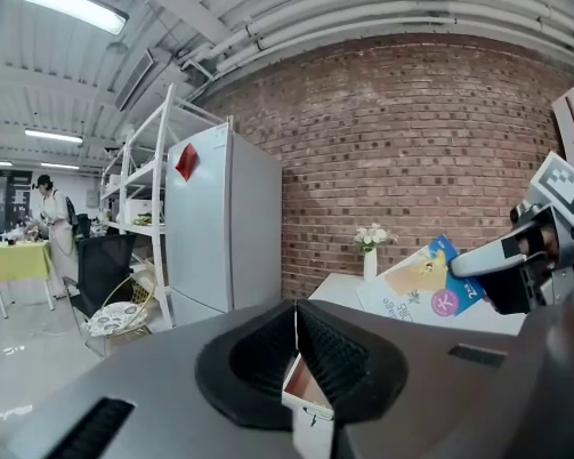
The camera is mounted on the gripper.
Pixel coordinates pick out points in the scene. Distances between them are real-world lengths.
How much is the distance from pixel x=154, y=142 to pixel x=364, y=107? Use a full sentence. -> The distance from pixel x=154, y=142 to pixel x=364, y=107 is 2053 mm.
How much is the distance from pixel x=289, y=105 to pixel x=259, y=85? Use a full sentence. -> The distance from pixel x=289, y=105 to pixel x=259, y=85 is 483 mm.
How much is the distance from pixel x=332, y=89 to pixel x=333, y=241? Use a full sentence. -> The distance from pixel x=332, y=89 to pixel x=333, y=241 is 1122 mm.
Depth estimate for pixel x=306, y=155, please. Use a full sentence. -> Relative to the camera, pixel x=306, y=155 sits at a depth of 1163 mm.
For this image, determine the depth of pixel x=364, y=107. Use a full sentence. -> The z-distance from the camera to pixel x=364, y=107 is 943 mm.
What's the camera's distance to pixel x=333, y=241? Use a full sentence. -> Along the camera's viewing axis, pixel x=333, y=241 is 1119 mm out.
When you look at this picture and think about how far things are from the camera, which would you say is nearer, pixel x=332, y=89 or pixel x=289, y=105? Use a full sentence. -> Comparing pixel x=332, y=89 with pixel x=289, y=105, the nearer to the camera is pixel x=332, y=89.
